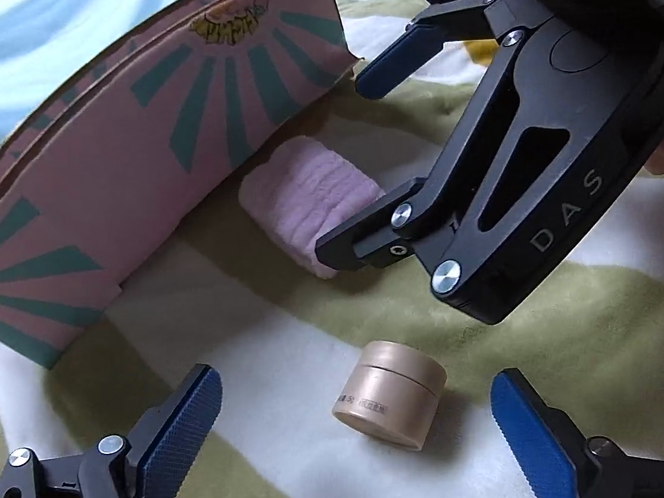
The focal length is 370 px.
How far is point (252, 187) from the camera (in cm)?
18.7
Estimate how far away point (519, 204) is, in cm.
6.8
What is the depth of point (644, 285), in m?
0.121
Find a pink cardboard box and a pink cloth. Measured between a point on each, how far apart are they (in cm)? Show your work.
Pink cardboard box: at (90, 184), depth: about 14.9 cm
Pink cloth: at (305, 190), depth: about 17.4 cm
Offset across the image: about 11.3 cm
Depth offset = 17.4 - 14.9 = 2.5 cm
Straight-line distance = sqrt(offset across the image^2 + depth offset^2) = sqrt(11.3^2 + 2.5^2) = 11.6 cm
